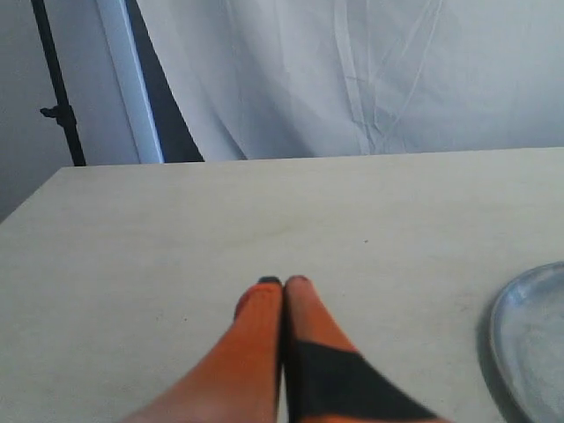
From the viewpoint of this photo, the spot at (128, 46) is thirty-six inches away.
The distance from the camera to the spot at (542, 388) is thirteen inches.
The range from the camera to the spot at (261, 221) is twenty-one inches.
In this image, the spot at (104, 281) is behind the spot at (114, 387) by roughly four inches.
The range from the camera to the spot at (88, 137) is thirty-eight inches.
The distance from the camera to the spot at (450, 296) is sixteen inches.
